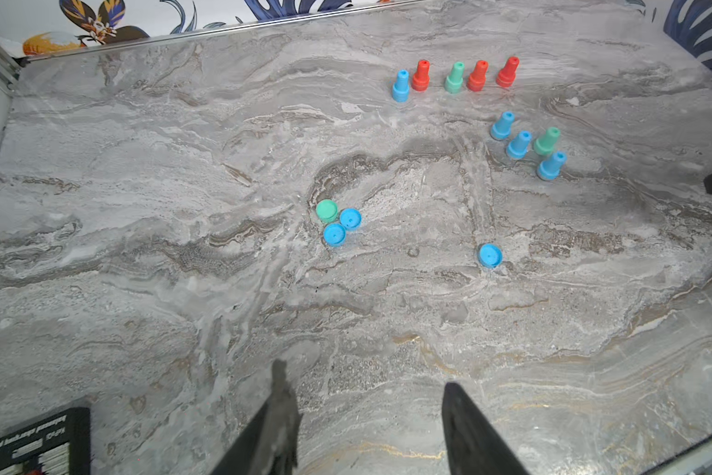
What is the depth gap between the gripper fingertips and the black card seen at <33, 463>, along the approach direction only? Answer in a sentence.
Looking down the gripper's axis, the fingertips are behind the black card seen at <33, 463> by 7.8 cm.
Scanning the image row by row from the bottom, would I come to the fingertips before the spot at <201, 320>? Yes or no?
Yes.
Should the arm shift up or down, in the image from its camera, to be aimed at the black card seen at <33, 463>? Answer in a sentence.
As shown by the wrist cam, the gripper reaches the black card seen at <33, 463> in aim by moving down.
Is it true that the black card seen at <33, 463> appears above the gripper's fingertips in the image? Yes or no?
No.
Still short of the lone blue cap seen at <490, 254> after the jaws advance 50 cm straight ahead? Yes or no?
no
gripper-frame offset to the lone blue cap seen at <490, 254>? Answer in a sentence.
It's 14.2 cm to the right, 10.5 cm down and 24.8 cm forward.
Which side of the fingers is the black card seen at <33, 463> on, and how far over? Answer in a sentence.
The lateral shift required before the jaws line up with the black card seen at <33, 463> is 26.6 cm to the left.
